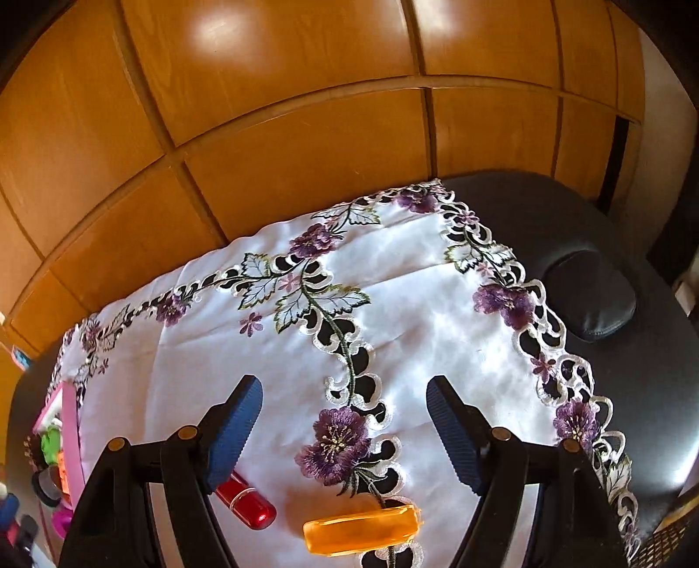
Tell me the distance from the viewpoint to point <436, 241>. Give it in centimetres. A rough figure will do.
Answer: 29 cm
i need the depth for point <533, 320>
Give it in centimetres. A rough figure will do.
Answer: 20 cm
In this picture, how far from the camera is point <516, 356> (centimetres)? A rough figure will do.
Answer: 19 cm
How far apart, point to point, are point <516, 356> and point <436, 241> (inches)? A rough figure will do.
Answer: 6 in
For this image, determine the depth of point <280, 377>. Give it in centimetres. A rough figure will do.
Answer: 23 cm
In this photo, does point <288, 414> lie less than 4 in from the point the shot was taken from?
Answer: No
